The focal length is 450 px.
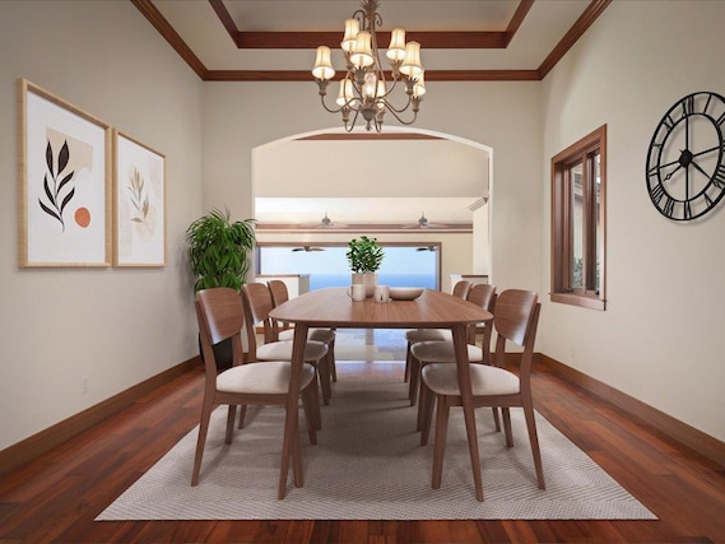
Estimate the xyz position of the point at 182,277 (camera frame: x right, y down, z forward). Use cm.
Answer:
(-166, 5, 416)

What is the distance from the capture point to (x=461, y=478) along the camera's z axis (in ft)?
6.63

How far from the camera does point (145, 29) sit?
347cm

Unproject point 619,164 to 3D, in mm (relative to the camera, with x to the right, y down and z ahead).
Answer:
(1836, -763, 3162)

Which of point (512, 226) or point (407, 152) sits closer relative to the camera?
point (512, 226)

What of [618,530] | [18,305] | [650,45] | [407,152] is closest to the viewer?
[618,530]

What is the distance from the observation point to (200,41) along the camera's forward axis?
3980 mm

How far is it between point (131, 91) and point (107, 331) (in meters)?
1.74

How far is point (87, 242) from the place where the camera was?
277cm

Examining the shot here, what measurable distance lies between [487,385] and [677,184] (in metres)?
1.72

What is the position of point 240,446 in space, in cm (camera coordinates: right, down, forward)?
(-66, 94, 241)

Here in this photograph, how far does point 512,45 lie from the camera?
4018mm

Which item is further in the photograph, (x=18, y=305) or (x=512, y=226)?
(x=512, y=226)

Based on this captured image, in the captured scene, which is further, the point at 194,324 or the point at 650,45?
the point at 194,324

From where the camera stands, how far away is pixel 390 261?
1255 centimetres

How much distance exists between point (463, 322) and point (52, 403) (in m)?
2.25

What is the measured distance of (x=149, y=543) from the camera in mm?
1578

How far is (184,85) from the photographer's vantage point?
13.7 ft

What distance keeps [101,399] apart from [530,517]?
8.52 feet

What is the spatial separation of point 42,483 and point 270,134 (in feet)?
11.7

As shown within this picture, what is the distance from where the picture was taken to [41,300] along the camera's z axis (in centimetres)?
238

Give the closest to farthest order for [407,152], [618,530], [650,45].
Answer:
[618,530] → [650,45] → [407,152]

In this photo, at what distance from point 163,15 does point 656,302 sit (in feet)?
13.6
